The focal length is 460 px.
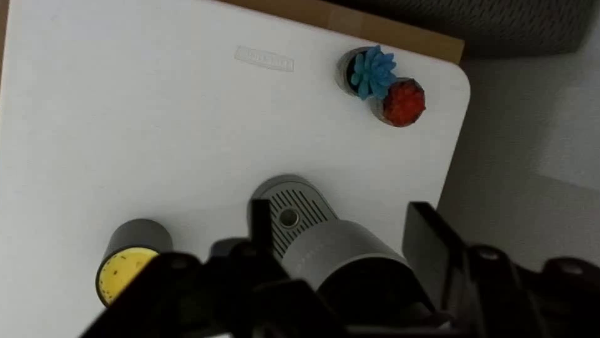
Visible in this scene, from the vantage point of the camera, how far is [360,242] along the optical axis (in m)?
0.405

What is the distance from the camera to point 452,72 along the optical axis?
668 millimetres

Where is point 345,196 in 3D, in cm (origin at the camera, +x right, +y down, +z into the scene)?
(6.5, 4.0, 66.4)

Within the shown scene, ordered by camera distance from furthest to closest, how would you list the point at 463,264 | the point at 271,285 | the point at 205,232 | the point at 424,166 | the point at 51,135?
the point at 424,166 > the point at 205,232 > the point at 51,135 > the point at 463,264 > the point at 271,285

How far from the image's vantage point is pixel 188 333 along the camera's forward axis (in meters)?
0.113

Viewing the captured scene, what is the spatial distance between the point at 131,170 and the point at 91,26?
0.180 m

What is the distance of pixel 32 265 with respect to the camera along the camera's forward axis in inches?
22.20

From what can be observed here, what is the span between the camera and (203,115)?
0.585 metres

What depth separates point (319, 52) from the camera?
61.1 cm

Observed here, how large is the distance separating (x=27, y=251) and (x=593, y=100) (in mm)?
832

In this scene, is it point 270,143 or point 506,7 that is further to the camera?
point 506,7

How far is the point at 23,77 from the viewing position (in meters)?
0.517

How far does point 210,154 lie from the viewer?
0.598 m

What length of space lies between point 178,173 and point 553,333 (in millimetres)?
522

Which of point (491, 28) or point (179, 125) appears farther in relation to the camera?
point (491, 28)

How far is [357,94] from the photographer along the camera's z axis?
58.5 centimetres

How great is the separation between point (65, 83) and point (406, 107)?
1.370ft

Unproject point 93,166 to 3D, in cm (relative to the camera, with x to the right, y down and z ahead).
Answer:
(-26.2, -0.4, 55.9)

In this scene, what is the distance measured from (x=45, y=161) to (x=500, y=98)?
0.782m

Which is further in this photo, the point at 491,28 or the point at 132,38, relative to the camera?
the point at 491,28

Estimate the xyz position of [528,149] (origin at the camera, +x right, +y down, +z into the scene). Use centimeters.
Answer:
(38.9, -3.3, 82.2)

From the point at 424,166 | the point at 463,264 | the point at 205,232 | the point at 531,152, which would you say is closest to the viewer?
the point at 463,264

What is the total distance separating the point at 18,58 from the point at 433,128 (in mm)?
552
